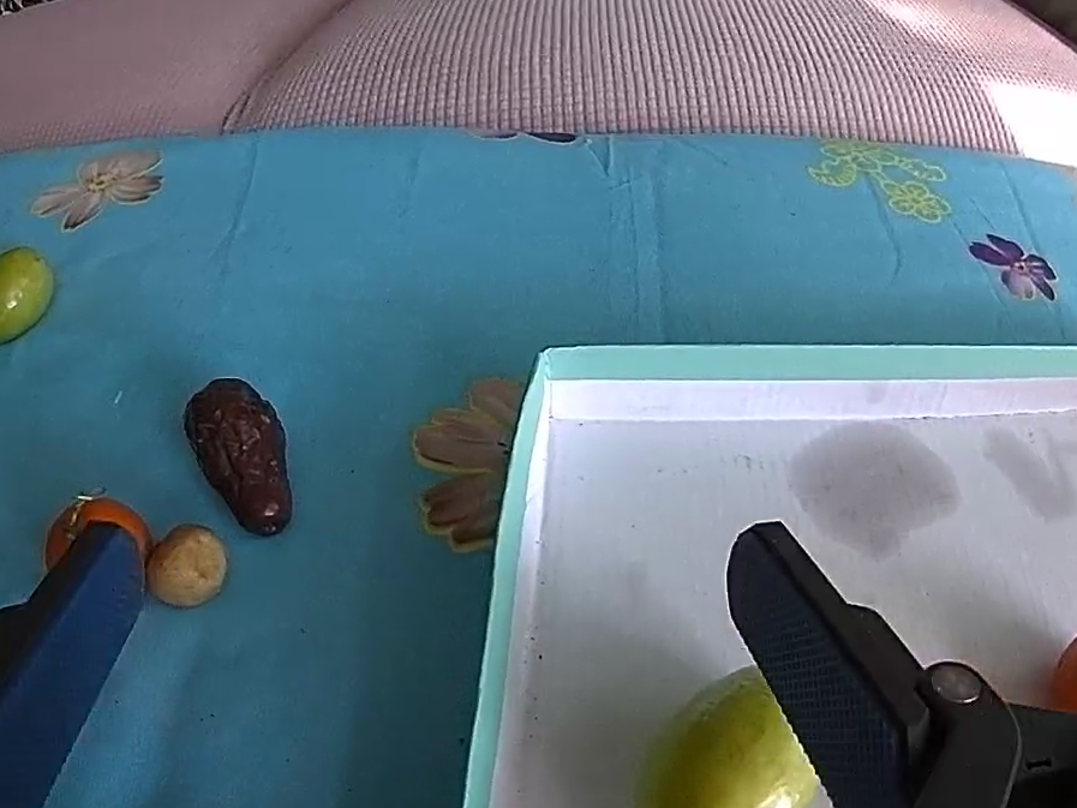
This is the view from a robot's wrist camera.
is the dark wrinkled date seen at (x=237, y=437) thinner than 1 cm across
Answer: no
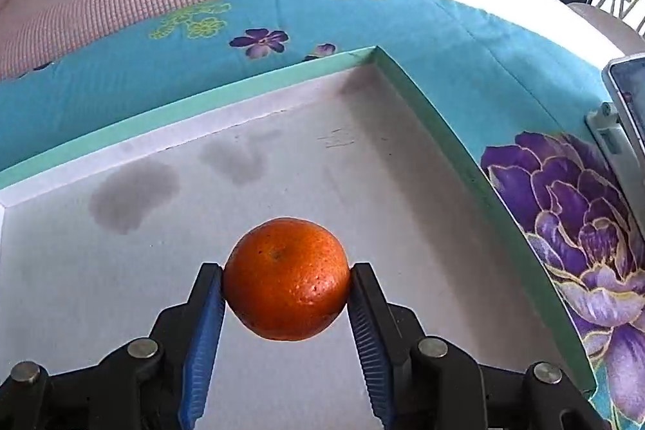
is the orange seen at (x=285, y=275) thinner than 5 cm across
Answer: yes
